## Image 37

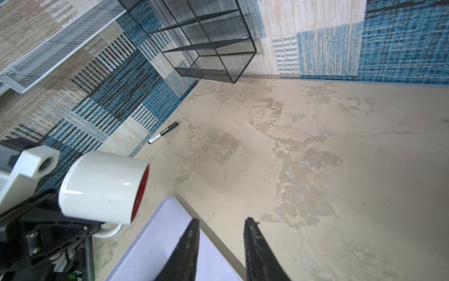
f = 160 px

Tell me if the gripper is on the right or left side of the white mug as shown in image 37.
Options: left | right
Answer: right
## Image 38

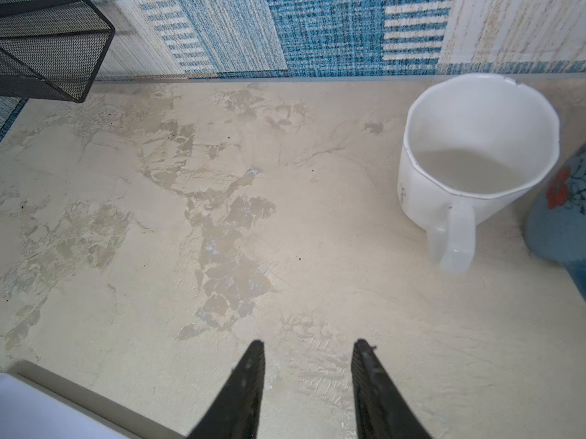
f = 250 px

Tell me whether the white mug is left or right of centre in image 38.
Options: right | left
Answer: right
